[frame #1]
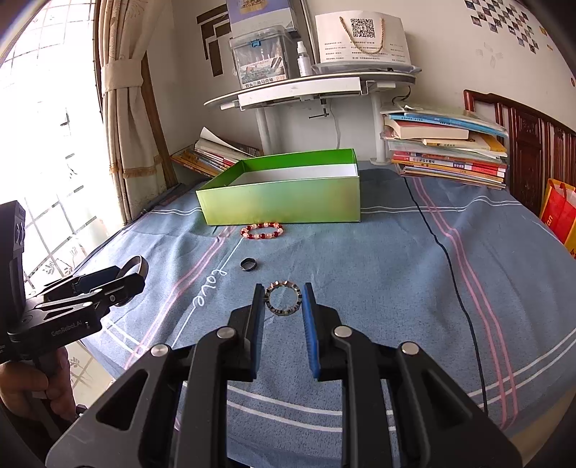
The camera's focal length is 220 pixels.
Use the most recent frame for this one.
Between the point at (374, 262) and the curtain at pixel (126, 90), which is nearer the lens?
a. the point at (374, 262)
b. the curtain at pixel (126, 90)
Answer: a
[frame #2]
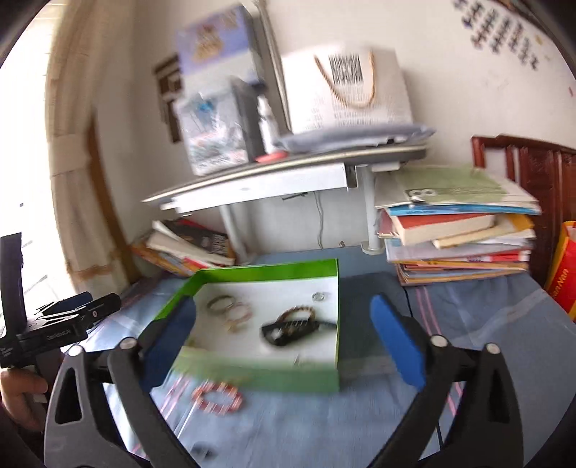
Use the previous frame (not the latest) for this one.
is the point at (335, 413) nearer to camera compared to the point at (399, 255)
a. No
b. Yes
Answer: b
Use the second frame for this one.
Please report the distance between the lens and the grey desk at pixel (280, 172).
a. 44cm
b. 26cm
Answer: b
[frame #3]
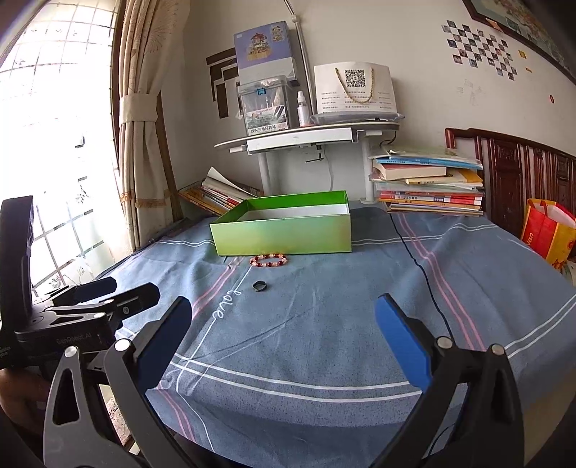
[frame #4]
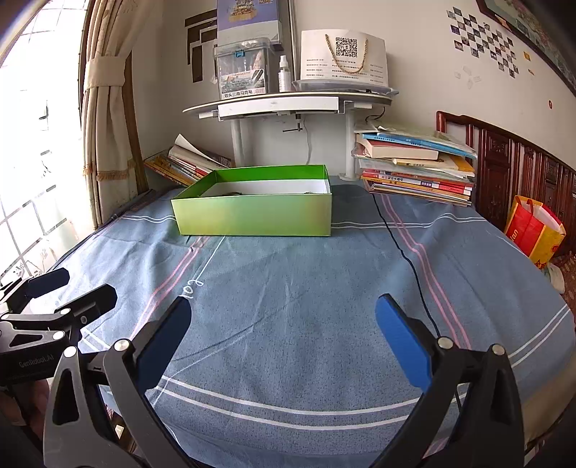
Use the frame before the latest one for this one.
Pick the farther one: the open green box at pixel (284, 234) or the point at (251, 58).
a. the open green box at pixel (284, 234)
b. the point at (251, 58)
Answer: b
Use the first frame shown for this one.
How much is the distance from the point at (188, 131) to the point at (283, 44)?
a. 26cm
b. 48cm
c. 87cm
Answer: b
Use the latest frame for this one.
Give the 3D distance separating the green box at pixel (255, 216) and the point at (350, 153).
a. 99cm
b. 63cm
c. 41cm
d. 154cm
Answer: c
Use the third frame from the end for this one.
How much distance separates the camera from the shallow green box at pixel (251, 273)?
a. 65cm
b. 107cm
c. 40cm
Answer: c
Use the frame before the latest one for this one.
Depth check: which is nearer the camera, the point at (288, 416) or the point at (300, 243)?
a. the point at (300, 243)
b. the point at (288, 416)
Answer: b
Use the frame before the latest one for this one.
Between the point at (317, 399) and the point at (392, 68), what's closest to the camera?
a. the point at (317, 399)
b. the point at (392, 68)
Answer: a
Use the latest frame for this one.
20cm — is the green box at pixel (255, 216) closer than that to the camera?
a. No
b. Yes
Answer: a
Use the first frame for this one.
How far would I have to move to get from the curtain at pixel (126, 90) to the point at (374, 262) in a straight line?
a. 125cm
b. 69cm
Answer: b
